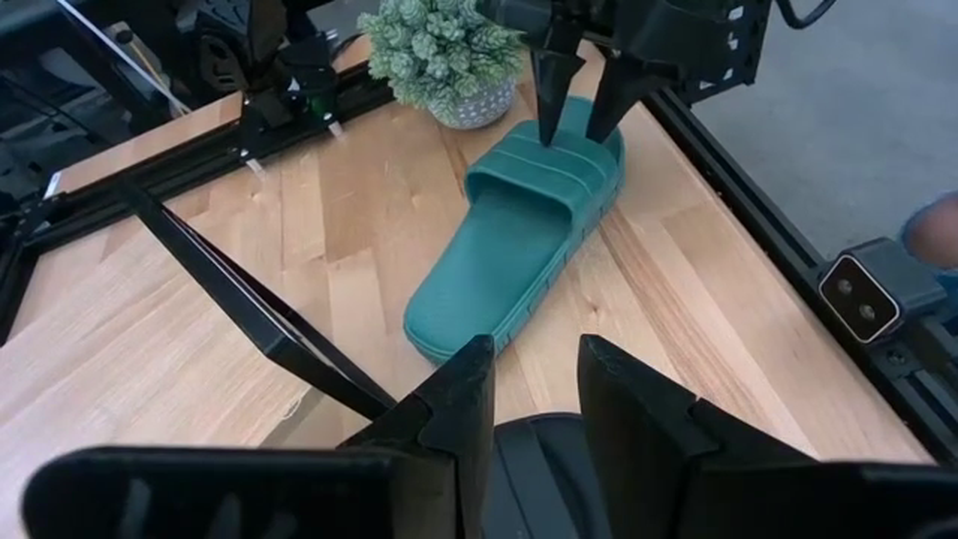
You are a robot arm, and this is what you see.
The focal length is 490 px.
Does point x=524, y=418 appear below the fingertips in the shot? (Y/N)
Y

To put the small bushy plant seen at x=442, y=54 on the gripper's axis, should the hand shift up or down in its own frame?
up

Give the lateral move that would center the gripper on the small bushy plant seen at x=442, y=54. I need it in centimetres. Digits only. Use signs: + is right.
-4.7

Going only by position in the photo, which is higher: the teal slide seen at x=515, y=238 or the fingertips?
the teal slide seen at x=515, y=238

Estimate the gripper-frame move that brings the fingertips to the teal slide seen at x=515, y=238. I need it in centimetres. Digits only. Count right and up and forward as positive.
1.5, -5.1, 28.1

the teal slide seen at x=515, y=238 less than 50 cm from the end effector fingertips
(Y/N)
Y

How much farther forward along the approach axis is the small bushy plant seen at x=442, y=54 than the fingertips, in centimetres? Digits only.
36.3

